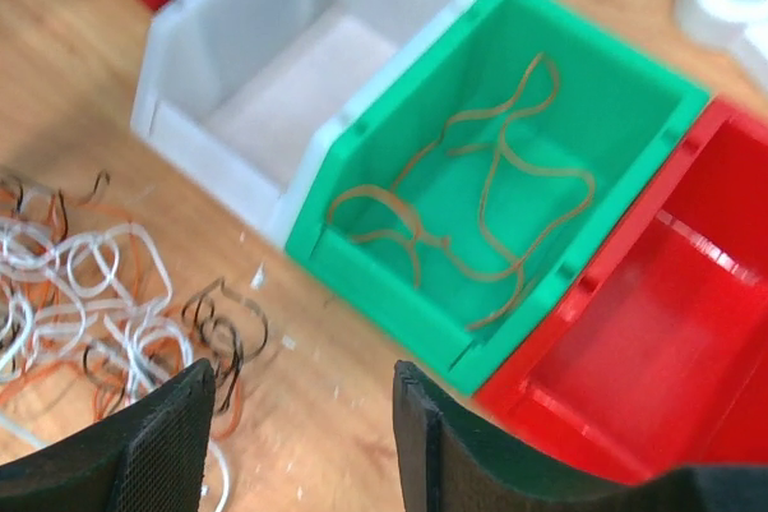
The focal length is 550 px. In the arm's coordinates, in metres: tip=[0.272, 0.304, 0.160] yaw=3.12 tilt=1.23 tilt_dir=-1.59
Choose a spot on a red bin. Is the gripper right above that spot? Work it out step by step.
Red bin: at (709, 308)
Going straight down, the gripper lands at: (318, 442)
Error right in the image ≈ 0.218 m
Error up in the image ≈ 0.072 m
Image right, in the arm's axes = (cos(yaw), sin(yaw)) = (cos(3.12), sin(3.12)) = (-1.000, 0.022)
Image up, in the arm's axes = (-sin(yaw), cos(yaw)) = (-0.022, -1.000)
Move = error right * image right + error up * image up = 0.218 * (-1.000, 0.022) + 0.072 * (-0.022, -1.000) = (-0.220, -0.067) m
New position = tip + move = (0.272, 0.304) + (-0.220, -0.067) = (0.052, 0.237) m
Distance to move = sqrt((-0.220)^2 + (-0.067)^2) = 0.230 m
Lined up (within 0.02 m)? 0.230 >= 0.02, so no
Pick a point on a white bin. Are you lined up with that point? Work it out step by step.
White bin: at (175, 121)
Going straight down, the gripper lands at: (318, 442)
Error right in the image ≈ -0.080 m
Error up in the image ≈ 0.166 m
Image right, in the arm's axes = (cos(yaw), sin(yaw)) = (cos(3.12), sin(3.12)) = (-1.000, 0.022)
Image up, in the arm's axes = (-sin(yaw), cos(yaw)) = (-0.022, -1.000)
Move = error right * image right + error up * image up = -0.080 * (-1.000, 0.022) + 0.166 * (-0.022, -1.000) = (0.076, -0.168) m
New position = tip + move = (0.272, 0.304) + (0.076, -0.168) = (0.348, 0.136) m
Distance to move = sqrt(0.076^2 + (-0.168)^2) = 0.184 m
Lined up (within 0.02 m)? 0.184 >= 0.02, so no
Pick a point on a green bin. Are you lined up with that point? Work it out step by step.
Green bin: at (621, 96)
Going straight down, the gripper lands at: (318, 442)
Error right in the image ≈ 0.156 m
Error up in the image ≈ 0.165 m
Image right, in the arm's axes = (cos(yaw), sin(yaw)) = (cos(3.12), sin(3.12)) = (-1.000, 0.022)
Image up, in the arm's axes = (-sin(yaw), cos(yaw)) = (-0.022, -1.000)
Move = error right * image right + error up * image up = 0.156 * (-1.000, 0.022) + 0.165 * (-0.022, -1.000) = (-0.160, -0.162) m
New position = tip + move = (0.272, 0.304) + (-0.160, -0.162) = (0.112, 0.142) m
Distance to move = sqrt((-0.160)^2 + (-0.162)^2) = 0.228 m
Lined up (within 0.02 m)? 0.228 >= 0.02, so no
